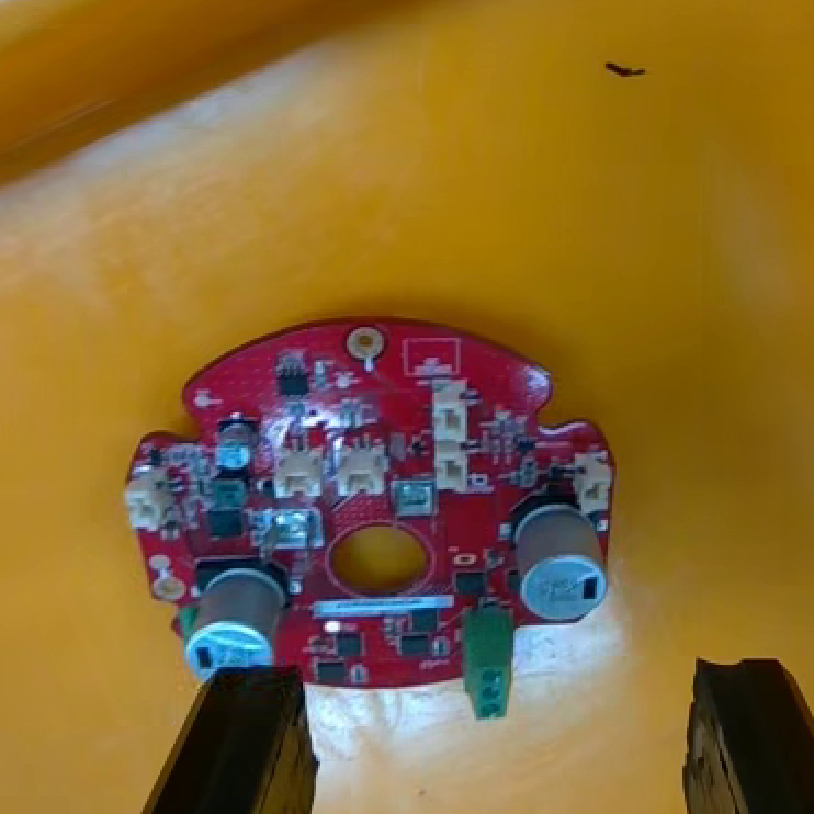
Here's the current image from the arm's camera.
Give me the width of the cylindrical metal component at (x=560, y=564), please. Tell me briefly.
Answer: The cylindrical metal component at (x=560, y=564) measures 0.015 meters across.
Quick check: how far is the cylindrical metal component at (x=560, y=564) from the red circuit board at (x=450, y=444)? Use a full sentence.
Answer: Measured point to point, the cylindrical metal component at (x=560, y=564) and the red circuit board at (x=450, y=444) are 0.029 meters apart.
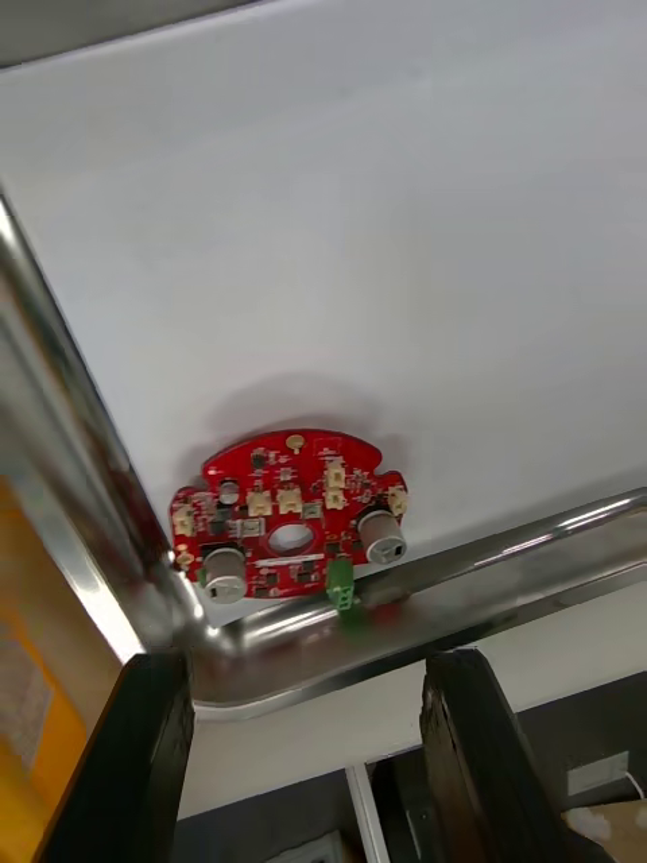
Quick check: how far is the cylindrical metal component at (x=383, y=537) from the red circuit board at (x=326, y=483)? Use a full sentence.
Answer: Measured point to point, the cylindrical metal component at (x=383, y=537) and the red circuit board at (x=326, y=483) are 0.031 meters apart.
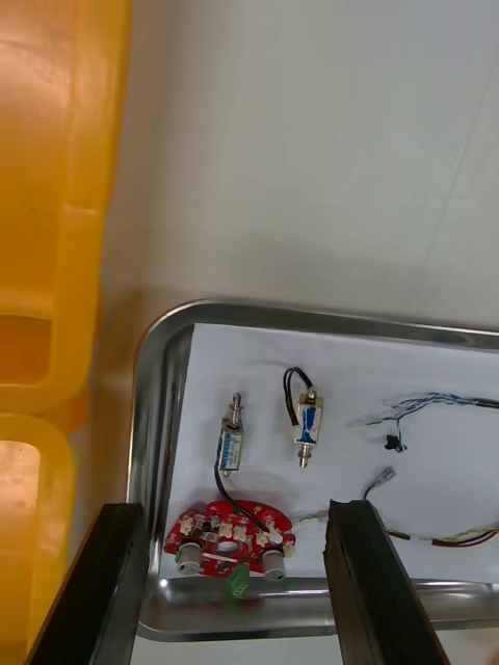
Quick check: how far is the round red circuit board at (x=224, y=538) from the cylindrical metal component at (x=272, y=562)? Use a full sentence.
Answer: Measured point to point, the round red circuit board at (x=224, y=538) and the cylindrical metal component at (x=272, y=562) are 0.041 meters apart.
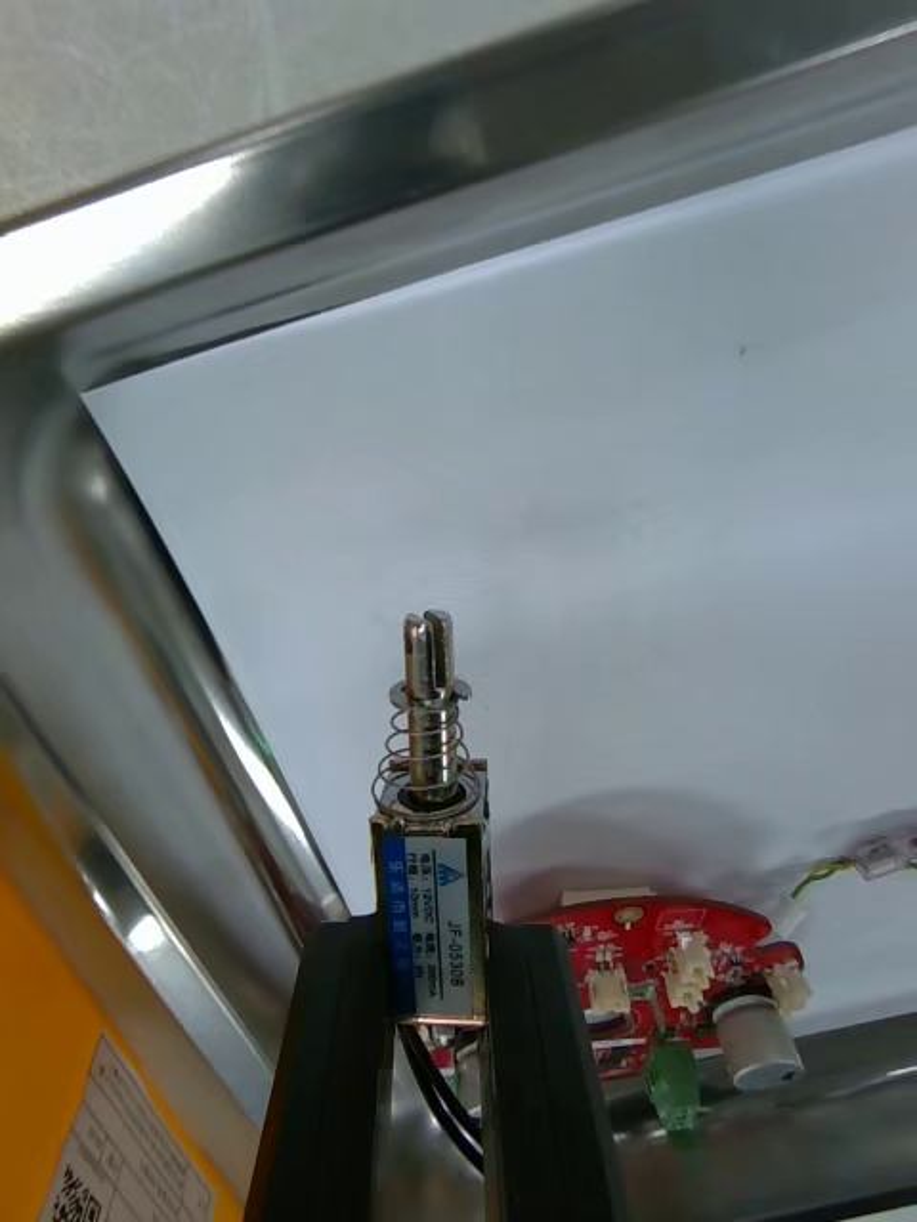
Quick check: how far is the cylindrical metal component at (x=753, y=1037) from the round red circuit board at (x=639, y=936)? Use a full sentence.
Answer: Measured point to point, the cylindrical metal component at (x=753, y=1037) and the round red circuit board at (x=639, y=936) are 0.041 meters apart.
